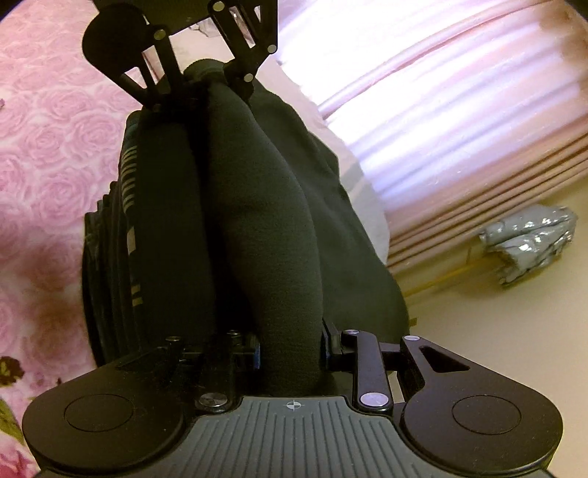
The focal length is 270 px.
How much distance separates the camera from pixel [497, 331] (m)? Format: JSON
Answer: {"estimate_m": 1.16}
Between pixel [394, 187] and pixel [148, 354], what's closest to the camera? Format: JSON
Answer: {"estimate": "pixel [148, 354]"}
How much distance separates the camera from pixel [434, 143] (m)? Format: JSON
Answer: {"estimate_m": 1.50}
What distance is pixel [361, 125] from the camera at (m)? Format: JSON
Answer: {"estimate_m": 1.63}
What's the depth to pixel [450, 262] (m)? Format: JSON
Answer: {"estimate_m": 1.73}
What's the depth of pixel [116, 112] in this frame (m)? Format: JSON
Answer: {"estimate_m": 0.52}
